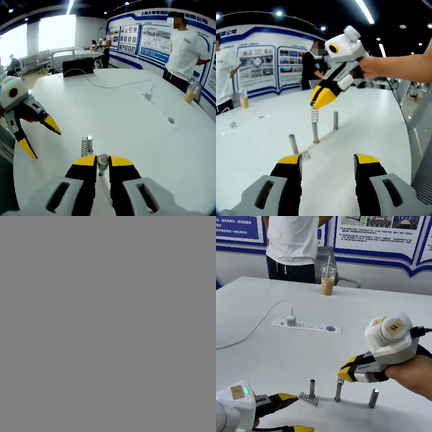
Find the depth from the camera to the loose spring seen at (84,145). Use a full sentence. Measured from the camera, the loose spring seen at (84,145) is 230 mm away.
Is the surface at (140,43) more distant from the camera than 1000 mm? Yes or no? Yes.
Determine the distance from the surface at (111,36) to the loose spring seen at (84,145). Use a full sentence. Taking depth into account, the surface at (111,36) and the loose spring seen at (84,145) are 4776 mm apart.
